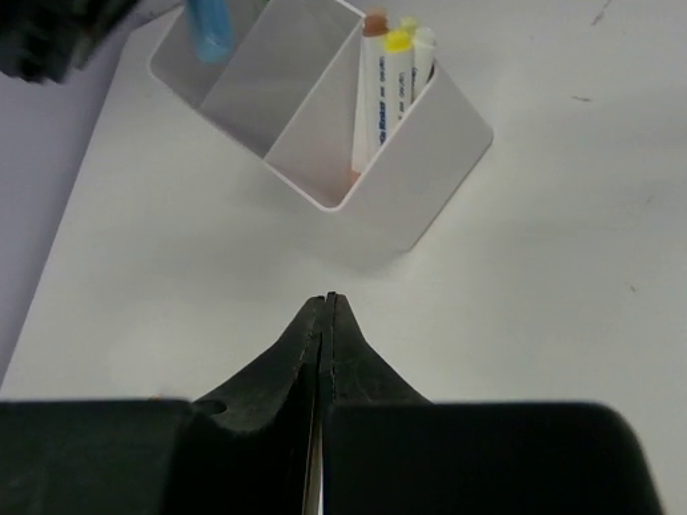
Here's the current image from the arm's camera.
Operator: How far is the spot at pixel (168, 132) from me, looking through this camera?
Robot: ~56.8 cm
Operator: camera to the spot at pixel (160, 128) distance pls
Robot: ~58.3 cm
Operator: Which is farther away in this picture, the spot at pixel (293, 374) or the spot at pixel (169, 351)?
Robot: the spot at pixel (169, 351)
